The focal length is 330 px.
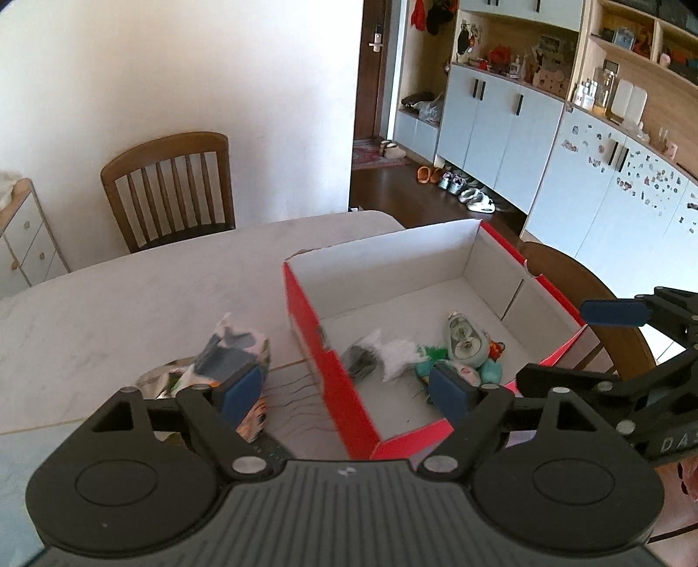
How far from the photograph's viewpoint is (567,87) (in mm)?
1311

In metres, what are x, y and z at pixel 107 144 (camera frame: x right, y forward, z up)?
(-0.755, 0.760, 0.476)

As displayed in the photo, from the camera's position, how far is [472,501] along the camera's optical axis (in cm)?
4.9

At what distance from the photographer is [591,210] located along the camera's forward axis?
1.38 m

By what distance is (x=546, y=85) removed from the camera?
4.753ft

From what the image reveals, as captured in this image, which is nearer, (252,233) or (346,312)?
(346,312)

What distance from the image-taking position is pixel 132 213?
0.95 metres

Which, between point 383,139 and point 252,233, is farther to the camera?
point 383,139

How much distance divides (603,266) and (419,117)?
6.046ft

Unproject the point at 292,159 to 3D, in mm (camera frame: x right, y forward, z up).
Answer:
(-205, 1192, 524)

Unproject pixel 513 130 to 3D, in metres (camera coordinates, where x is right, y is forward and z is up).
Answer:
(1.051, 1.671, 1.022)

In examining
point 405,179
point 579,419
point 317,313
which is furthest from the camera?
point 405,179

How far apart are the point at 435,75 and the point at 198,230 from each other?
2486mm

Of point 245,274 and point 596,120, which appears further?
point 596,120

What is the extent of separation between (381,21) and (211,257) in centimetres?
286.1

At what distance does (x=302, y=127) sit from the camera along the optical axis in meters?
1.12

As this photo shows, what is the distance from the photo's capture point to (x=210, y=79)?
0.84 m

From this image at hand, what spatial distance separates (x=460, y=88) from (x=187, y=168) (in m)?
1.94

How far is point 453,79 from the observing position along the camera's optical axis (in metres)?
1.91

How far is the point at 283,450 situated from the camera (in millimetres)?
298

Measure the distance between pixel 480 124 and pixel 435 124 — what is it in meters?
0.49

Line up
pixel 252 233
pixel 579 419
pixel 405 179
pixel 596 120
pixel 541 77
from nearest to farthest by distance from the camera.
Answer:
pixel 579 419
pixel 252 233
pixel 596 120
pixel 541 77
pixel 405 179

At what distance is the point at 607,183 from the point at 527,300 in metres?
1.54
